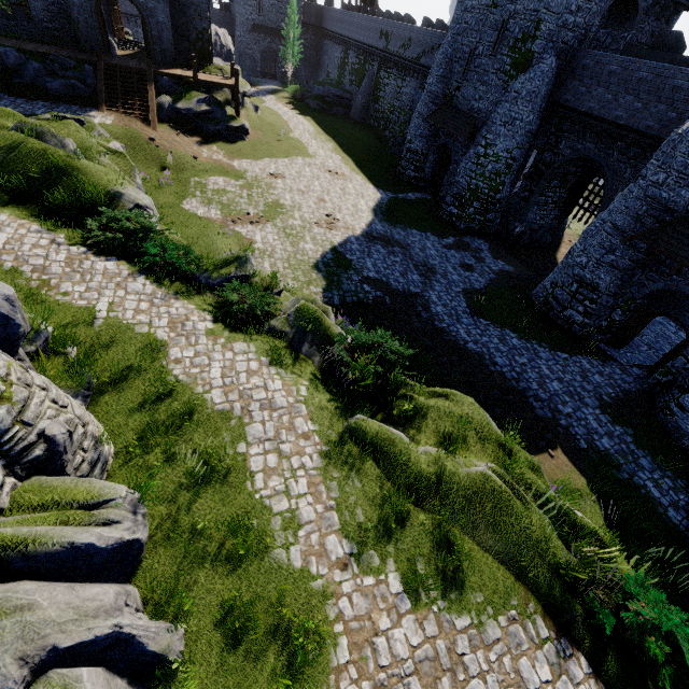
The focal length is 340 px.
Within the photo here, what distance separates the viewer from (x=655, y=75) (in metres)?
17.0

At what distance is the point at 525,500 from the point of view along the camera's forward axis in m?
7.65

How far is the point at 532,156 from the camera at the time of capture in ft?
75.7

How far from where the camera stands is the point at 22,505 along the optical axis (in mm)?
4684

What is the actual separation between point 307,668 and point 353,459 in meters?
3.67

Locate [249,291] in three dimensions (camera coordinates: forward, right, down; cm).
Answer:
(1142, -316, -177)

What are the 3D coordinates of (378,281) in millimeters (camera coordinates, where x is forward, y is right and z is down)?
(17875, 1760, -3268)

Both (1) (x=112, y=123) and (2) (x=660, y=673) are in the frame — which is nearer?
(2) (x=660, y=673)

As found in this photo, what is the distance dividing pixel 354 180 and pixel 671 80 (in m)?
18.9

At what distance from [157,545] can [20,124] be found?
19.4 metres

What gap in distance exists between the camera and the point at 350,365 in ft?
33.3

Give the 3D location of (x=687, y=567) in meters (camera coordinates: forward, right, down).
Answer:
(10.13, 10.09, 6.57)

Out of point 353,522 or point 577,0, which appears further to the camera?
point 577,0

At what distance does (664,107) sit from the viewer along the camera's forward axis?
16750 mm

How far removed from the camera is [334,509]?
283 inches

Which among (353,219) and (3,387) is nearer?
(3,387)

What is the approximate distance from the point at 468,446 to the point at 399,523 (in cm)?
281

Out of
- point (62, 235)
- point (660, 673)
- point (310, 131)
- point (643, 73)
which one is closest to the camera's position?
point (660, 673)

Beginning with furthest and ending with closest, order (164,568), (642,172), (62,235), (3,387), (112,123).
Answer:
(112,123) > (642,172) > (62,235) > (164,568) > (3,387)

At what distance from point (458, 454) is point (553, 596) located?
3.08 metres

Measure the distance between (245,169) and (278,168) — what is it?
265 centimetres

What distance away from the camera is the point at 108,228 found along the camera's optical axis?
12031 millimetres

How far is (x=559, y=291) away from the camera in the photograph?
1848cm
